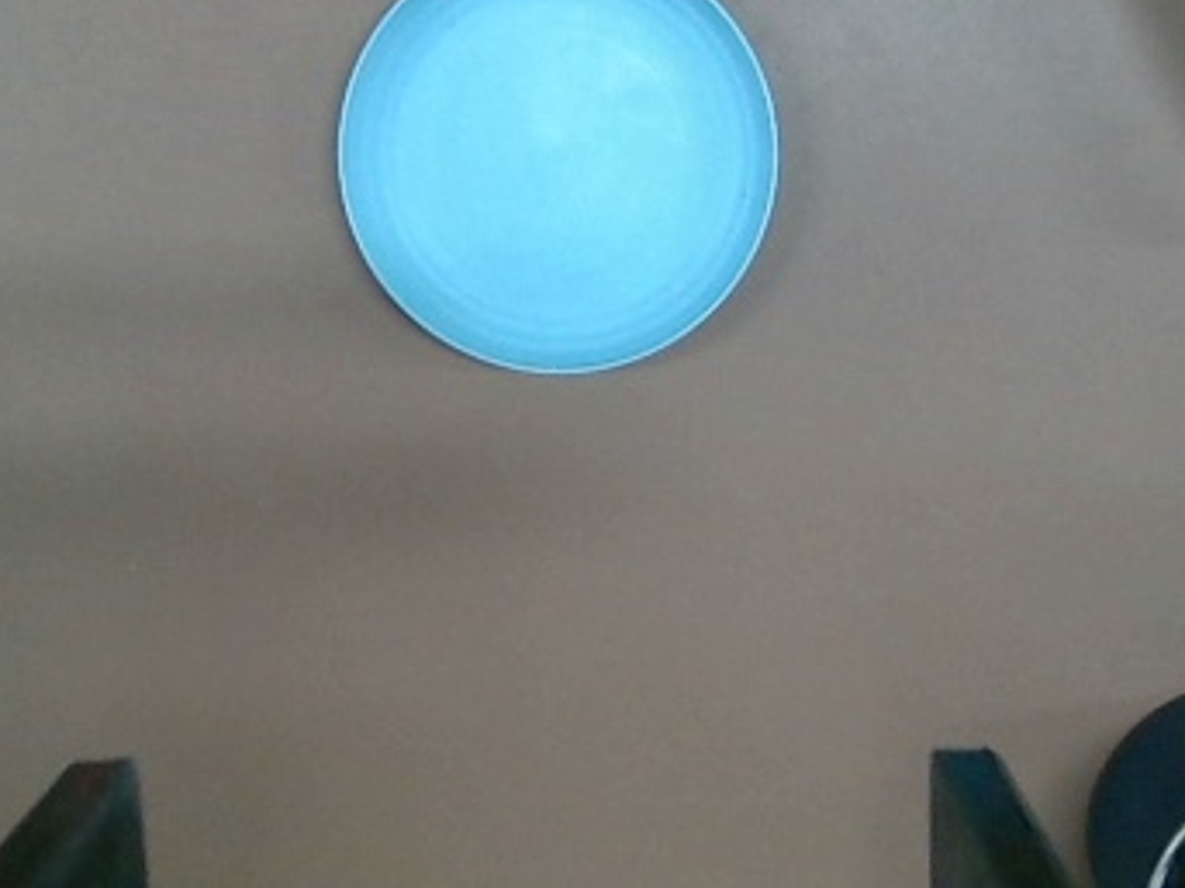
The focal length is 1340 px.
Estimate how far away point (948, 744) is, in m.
0.660
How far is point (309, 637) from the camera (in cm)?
65.0
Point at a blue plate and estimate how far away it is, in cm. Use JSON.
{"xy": [557, 133], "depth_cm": 62.0}
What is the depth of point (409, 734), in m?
0.657
